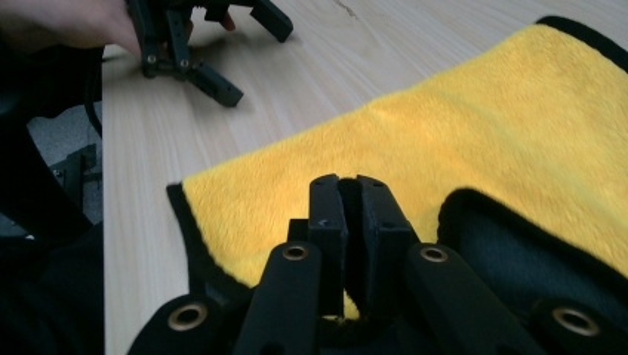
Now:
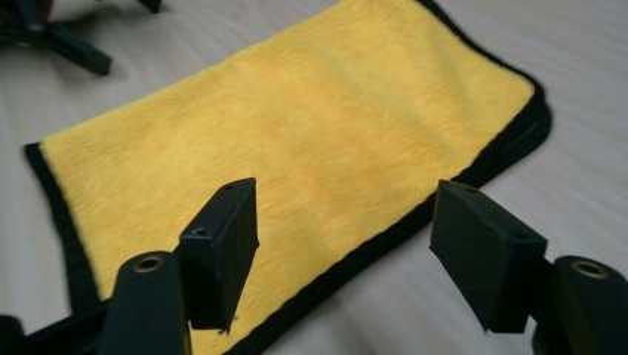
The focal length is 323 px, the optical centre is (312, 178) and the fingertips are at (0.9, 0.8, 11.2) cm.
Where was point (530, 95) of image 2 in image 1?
out of view
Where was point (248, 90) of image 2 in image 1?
[387, 145]
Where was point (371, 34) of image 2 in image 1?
[534, 92]
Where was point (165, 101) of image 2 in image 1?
[298, 147]
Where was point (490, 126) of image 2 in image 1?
out of view
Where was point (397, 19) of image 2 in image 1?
[576, 79]
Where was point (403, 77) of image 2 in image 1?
[583, 153]
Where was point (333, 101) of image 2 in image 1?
[494, 172]
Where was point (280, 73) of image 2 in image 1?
[425, 127]
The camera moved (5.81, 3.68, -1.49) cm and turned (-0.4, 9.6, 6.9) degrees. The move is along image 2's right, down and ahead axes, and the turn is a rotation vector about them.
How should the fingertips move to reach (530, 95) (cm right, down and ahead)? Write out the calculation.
Same point in image 1: out of view, so can't triangulate
Depth ~ 21.3 cm
Right of the camera ~ 14.5 cm
Down from the camera ~ -5.6 cm
From the fingertips = (right, down, depth) - fingertips = (14.5, -5.6, 21.3) - (0.9, 0.8, 11.2) = (13.6, -6.4, 10.1) cm
Between the fingers? no
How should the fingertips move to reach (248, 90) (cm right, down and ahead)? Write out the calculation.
Same point in image 1: (387, 145)
Lens distortion: small
Corrected for the turn = (387, 145) rotated by (0.4, -9.6, -6.9) degrees = (327, 138)
Disparity in x = 327 - 248 = 79 px
Pixels from centre = 327 - 312 = 15 px
Depth = (focal length * move right - pixels from centre * move ahead) / disparity = (323 * 5.81 - 15 * (-1.49)) / 79 = (1876.63 - (-22.35)) / 79 = 1898.98 / 79 = 24.0 cm
Right of the camera = (x - centre x) * depth / focal length = (248 - 312) * 24.0 / 323 = -4.8 cm
Down from the camera = (y - centre y) * depth / focal length = (90 - 178) * 24.0 / 323 = -6.5 cm
From the fingertips = (right, down, depth) - fingertips = (-4.8, -6.5, 24.0) - (0.9, 0.8, 11.2) = (-5.7, -7.3, 12.8) cm
Between the fingers? no
